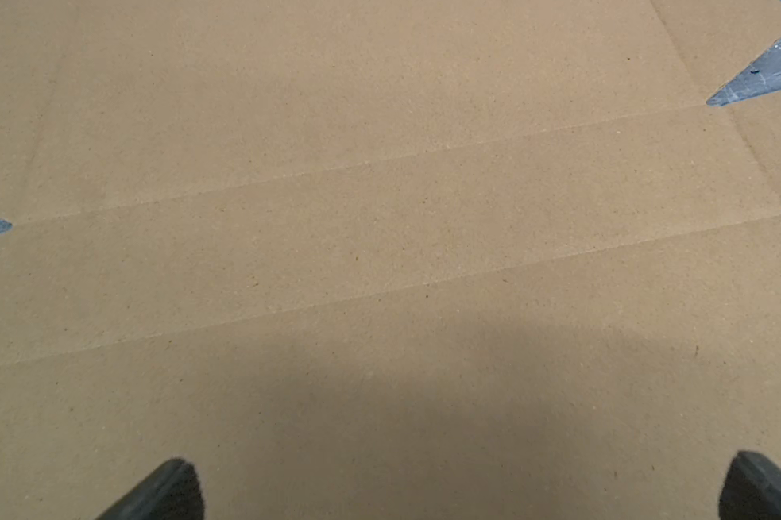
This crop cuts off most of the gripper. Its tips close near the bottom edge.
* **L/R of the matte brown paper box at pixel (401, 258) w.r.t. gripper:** Left.
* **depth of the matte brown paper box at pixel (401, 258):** 7 in.
